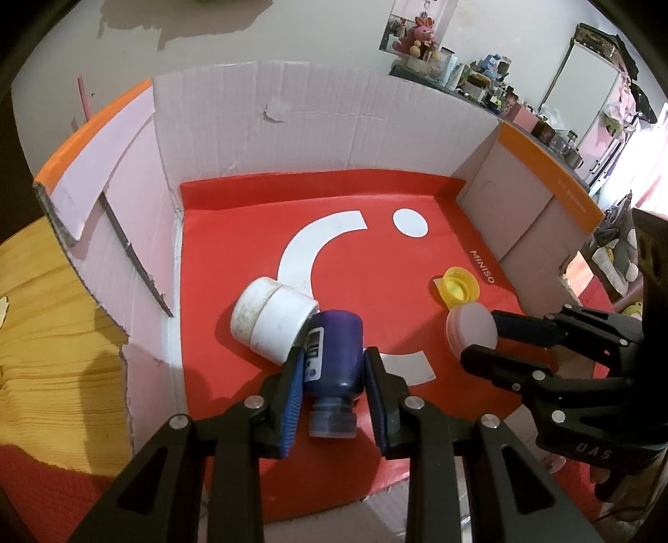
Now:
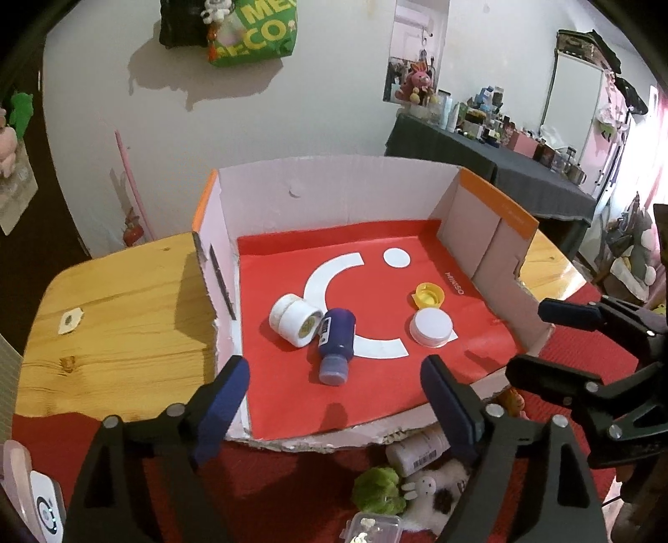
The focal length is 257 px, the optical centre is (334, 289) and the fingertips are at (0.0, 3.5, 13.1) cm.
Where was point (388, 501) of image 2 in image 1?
out of view
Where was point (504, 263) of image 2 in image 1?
[549, 254]
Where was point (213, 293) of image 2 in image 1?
[114, 296]
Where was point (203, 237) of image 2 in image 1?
[72, 197]
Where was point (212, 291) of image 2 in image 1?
[112, 293]
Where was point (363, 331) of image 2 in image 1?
[373, 339]
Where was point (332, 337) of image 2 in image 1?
[328, 366]
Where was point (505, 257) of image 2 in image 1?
[552, 247]
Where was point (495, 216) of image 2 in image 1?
[546, 191]
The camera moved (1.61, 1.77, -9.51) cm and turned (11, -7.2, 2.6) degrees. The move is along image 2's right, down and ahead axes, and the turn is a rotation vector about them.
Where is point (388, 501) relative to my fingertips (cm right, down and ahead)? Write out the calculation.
Match in image 1: out of view, so can't triangulate
Depth by eye ≈ 11.9 cm
Right of the camera ≈ 3.4 cm
Down from the camera ≈ 13.6 cm
Offset = (right, down, depth) - fingertips = (3.4, 13.6, 11.9) - (0.0, 3.5, 13.1) = (3.4, 10.1, -1.2) cm
Between the fingers? no
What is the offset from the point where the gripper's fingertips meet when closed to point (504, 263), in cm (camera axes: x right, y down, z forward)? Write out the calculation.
Match in image 1: (549, 254)
Lens distortion: too large to triangulate
Depth by eye ≈ 23.9 cm
Right of the camera ≈ 19.0 cm
Down from the camera ≈ -2.8 cm
Offset = (right, down, depth) - fingertips = (19.0, -2.8, 23.9) - (0.0, 3.5, 13.1) = (19.0, -6.3, 10.8) cm
Between the fingers? no
